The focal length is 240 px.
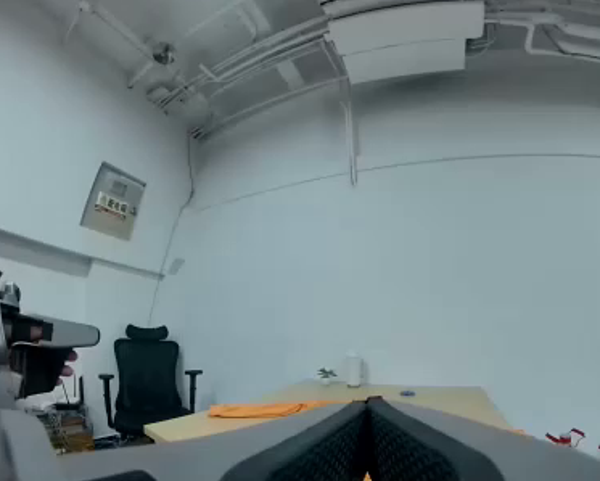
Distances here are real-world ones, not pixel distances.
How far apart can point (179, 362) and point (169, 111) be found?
93.36 inches

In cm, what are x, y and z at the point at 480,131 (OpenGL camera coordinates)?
(115.8, 80.6, -132.2)

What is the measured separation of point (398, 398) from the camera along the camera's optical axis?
84.8cm

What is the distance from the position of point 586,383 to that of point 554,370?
22.1 centimetres

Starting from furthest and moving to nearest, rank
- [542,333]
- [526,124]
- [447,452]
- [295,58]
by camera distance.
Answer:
[295,58], [526,124], [542,333], [447,452]

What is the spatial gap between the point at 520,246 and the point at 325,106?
6.210ft

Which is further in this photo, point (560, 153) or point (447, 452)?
point (560, 153)

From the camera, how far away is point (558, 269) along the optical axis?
81.8 cm

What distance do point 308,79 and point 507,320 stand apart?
251.1 centimetres

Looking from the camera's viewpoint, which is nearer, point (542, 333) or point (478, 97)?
point (542, 333)

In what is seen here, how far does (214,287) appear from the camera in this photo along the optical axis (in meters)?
1.980

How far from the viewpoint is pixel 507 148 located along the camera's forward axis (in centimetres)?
118.7

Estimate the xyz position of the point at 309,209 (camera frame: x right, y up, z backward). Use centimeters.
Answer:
(6.4, 21.7, -175.2)

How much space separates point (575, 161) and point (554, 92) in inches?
28.32

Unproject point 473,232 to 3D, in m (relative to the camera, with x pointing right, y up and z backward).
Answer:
(0.952, 0.076, -1.136)

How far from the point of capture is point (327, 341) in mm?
1357

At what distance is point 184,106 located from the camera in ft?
7.756

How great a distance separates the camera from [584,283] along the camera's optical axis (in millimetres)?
710

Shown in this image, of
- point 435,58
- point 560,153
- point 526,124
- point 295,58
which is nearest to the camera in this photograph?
point 560,153

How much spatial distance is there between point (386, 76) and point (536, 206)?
1399 millimetres

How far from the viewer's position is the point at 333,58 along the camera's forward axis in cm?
185.3

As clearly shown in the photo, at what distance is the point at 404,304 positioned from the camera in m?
1.202
